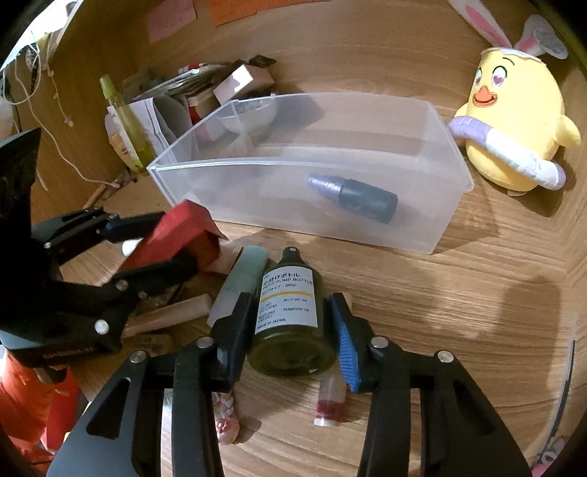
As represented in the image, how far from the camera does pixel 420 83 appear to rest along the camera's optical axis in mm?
226

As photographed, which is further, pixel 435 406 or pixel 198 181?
pixel 198 181

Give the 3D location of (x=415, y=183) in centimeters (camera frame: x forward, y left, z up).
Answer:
(10.9, -7.0, 3.3)

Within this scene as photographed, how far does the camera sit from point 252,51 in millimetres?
276

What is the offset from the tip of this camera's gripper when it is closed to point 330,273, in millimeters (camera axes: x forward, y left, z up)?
(34, -29, 14)

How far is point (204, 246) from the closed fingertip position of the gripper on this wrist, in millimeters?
63

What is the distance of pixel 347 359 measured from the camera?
0.255ft

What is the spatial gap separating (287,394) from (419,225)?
138 mm

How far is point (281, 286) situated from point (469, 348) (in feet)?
0.439

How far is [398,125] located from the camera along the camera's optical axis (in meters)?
0.214

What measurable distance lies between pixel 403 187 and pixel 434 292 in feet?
0.263

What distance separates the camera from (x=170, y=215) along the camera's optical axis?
0.486ft

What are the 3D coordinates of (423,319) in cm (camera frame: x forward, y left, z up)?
(12.6, -9.0, -5.1)

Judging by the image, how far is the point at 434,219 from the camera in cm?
12.4

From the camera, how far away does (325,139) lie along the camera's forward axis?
0.267 m

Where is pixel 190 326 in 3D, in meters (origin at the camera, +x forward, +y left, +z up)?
(0.154, 0.076, -0.064)

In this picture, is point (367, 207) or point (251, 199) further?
point (251, 199)

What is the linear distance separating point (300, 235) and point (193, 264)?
0.311 ft

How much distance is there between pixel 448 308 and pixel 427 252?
0.047 m

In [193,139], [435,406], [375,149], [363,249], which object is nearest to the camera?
[435,406]

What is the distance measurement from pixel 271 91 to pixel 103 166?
0.399 m

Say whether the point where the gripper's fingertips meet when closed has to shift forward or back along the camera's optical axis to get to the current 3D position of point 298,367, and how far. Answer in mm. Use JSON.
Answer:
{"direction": "back", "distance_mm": 31}

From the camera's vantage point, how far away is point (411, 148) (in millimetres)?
229

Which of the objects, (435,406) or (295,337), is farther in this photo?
(295,337)

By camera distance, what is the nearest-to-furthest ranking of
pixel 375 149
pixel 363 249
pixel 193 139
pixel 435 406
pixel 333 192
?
1. pixel 435 406
2. pixel 333 192
3. pixel 363 249
4. pixel 193 139
5. pixel 375 149

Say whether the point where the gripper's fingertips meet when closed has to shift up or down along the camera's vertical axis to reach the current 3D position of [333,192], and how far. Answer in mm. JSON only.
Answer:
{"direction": "up", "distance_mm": 69}

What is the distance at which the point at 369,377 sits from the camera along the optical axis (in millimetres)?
63
